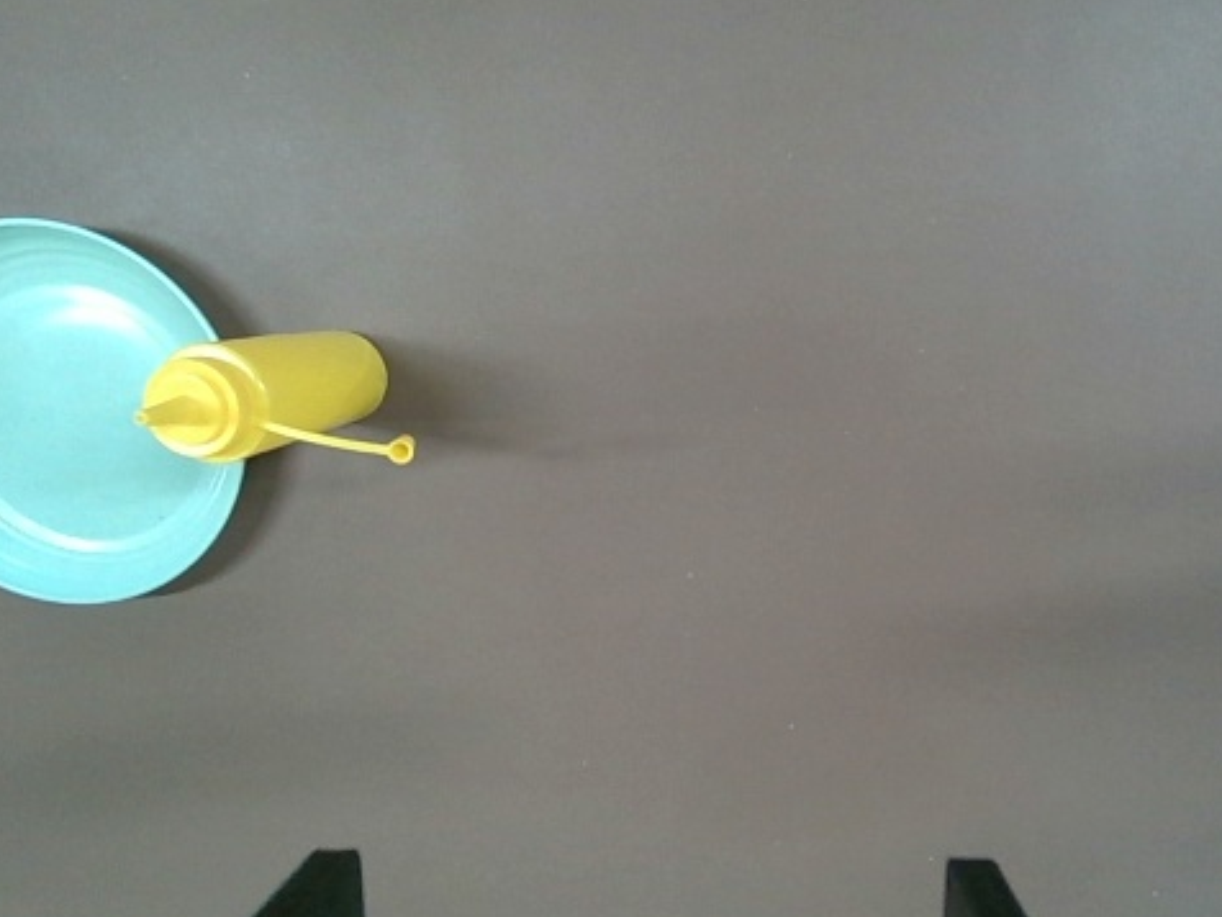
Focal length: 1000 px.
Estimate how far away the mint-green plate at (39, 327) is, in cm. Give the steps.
Actual span ≈ 19.6 cm
Opposite edges: (71, 227), (71, 602)
Span in pixels = 602 - 227 = 375 px
Distance = focal length * actual span / span in pixels = 1000 * 19.6 / 375 = 52.3 cm
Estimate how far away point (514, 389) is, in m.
0.52
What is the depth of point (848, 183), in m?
0.50
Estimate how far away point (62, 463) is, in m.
0.53
